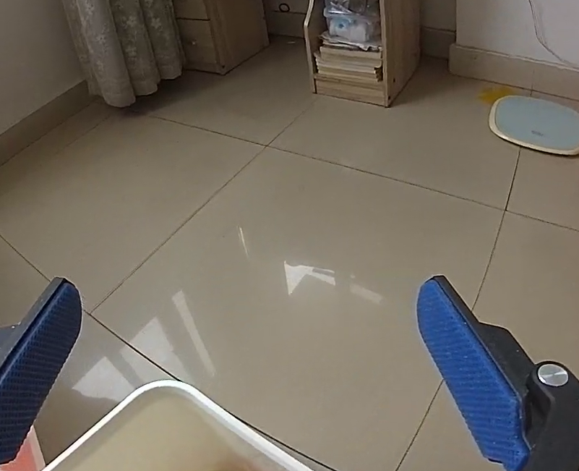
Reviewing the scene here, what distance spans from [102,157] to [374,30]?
2.714 feet

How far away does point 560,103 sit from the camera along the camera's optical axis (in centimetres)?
108.2

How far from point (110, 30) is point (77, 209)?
54.1cm

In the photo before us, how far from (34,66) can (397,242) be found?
122.5cm

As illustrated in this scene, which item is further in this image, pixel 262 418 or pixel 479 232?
pixel 479 232

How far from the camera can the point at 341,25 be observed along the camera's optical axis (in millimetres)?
1104

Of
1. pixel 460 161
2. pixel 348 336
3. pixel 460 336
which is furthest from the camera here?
pixel 460 161

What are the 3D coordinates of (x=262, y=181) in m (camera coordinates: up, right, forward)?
(0.124, -0.063, 1.020)

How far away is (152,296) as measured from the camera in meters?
0.811

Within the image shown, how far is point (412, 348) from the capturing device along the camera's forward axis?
682 millimetres

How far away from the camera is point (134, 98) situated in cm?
129.1

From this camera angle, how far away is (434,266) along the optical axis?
78.8 cm

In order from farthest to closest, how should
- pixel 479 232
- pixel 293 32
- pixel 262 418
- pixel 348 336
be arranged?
pixel 293 32
pixel 479 232
pixel 348 336
pixel 262 418

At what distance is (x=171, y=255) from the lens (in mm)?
884

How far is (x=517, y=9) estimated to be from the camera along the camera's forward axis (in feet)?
3.351

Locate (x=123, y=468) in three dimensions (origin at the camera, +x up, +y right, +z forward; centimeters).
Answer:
(-23.8, -15.6, 37.9)

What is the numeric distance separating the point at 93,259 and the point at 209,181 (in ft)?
1.083

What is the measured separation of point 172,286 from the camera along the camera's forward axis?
82.8cm

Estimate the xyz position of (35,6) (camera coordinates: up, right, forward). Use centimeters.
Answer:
(70.8, -80.9, 111.5)

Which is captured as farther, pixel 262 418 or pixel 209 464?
pixel 262 418

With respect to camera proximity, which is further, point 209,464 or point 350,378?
point 350,378

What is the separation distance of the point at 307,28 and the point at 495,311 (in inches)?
34.96
